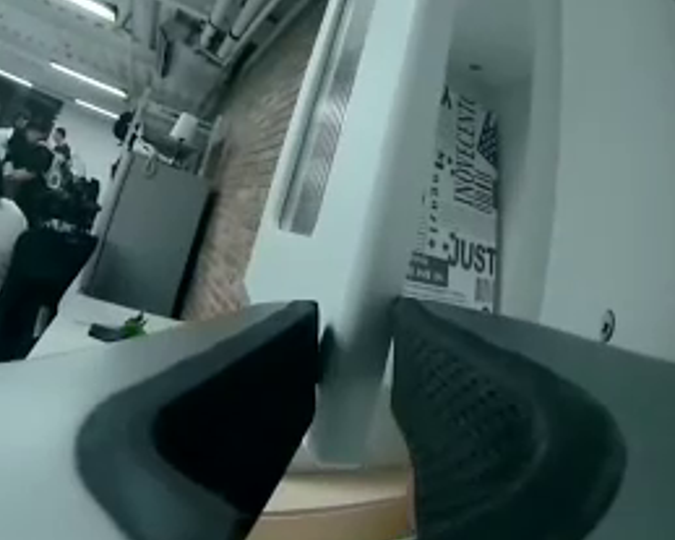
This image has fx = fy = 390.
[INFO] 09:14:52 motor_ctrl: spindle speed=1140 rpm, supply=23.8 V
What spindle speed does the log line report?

1140 rpm

is the camera less than 100 centimeters away from the spot at pixel [287, 90]
Answer yes or no.

No.

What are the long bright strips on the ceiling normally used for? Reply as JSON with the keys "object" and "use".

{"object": "ceiling strip lights", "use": "lighting up the room"}

What's the camera's distance to the spot at pixel [334, 288] in cm? Just the number.

12.3

Find the distance between the spot at pixel [418, 134] and the camera. Measure in cm. Just the number.

11.0

What distance is the point seen at [413, 19] from the camera at in cm? Just the number.

10.1

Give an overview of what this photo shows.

Two dark gripper fingers reach towards the edge of a smooth white panel or casing in the foreground. To its right is a recess with black-and-white printed lettering inside. In the background on the left are people, a large grey panel and a ceiling with exposed pipes.

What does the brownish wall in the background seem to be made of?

It seems to be made of brick.

